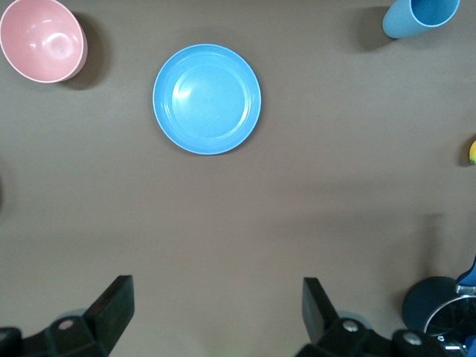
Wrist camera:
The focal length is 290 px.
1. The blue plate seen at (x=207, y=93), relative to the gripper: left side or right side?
Hmm, left.
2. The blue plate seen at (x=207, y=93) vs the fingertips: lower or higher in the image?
In the image, the blue plate seen at (x=207, y=93) appears higher than the fingertips.
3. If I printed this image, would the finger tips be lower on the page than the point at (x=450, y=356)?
No.
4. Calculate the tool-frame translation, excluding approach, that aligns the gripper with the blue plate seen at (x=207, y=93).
Shift 47 mm left and 177 mm up.
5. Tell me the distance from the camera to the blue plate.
Somewhere near 543 mm.
